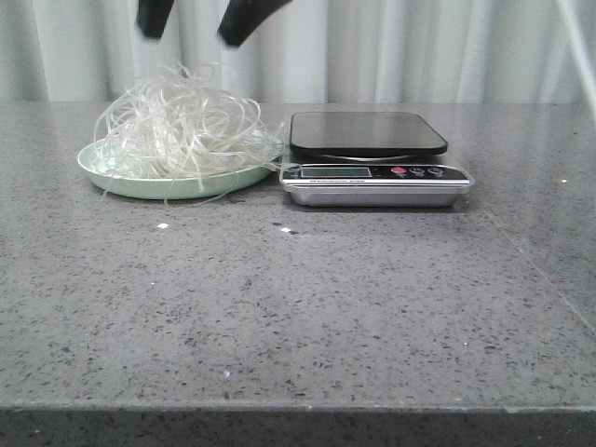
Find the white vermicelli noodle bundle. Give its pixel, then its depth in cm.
(159, 127), 34.6 cm
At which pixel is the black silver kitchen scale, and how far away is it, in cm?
(362, 158), 37.9 cm
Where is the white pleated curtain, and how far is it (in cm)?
(52, 51), 73.5 cm
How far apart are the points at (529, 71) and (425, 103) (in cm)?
18.6
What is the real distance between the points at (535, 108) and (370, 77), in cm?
28.4
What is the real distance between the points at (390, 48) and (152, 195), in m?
0.524
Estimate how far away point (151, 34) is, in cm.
34.1
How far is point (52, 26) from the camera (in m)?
0.722
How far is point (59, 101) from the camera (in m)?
0.768
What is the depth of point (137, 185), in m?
0.348
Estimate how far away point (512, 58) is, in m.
0.803
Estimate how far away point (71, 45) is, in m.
0.737
